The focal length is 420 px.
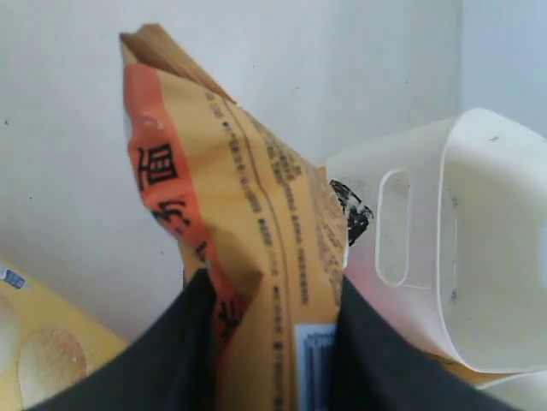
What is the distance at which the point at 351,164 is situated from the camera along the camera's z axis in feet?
1.187

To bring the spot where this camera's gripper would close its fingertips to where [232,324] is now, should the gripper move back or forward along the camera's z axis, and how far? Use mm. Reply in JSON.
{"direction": "back", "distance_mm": 36}

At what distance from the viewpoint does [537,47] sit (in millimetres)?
514

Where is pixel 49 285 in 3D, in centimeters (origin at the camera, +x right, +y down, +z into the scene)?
(-14.2, 6.2, 27.1)

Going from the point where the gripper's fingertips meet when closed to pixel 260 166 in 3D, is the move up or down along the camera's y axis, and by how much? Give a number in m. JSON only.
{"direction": "up", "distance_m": 0.036}

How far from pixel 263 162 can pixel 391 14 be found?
0.472 meters

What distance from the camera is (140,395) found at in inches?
2.38

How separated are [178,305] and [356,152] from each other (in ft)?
0.985

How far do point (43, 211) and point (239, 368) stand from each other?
24.6 centimetres

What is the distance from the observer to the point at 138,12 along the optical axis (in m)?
0.321

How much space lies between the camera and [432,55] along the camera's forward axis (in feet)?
1.748

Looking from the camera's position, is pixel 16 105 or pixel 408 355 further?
pixel 16 105

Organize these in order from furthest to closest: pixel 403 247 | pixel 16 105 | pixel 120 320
pixel 403 247
pixel 120 320
pixel 16 105

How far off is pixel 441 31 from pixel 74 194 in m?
0.484

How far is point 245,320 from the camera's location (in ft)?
0.261

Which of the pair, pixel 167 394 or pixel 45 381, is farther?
pixel 45 381

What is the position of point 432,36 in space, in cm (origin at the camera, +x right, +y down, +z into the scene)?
(20.3, -19.1, 53.6)

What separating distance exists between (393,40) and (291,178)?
0.458m

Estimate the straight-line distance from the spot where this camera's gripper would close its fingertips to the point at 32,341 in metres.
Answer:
0.150

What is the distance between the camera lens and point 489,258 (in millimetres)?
463

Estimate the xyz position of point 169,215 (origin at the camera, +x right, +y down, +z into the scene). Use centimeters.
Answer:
(-2.0, 0.5, 8.2)

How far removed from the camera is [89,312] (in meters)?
0.281

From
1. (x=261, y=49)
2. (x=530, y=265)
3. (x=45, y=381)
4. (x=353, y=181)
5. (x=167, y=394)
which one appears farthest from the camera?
(x=530, y=265)

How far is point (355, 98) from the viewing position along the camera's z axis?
0.448 m

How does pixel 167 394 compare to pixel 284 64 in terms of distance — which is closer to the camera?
pixel 167 394

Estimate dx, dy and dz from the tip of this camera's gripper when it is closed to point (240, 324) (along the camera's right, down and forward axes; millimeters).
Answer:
(-6, -6, -40)

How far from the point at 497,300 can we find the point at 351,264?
20.5 cm
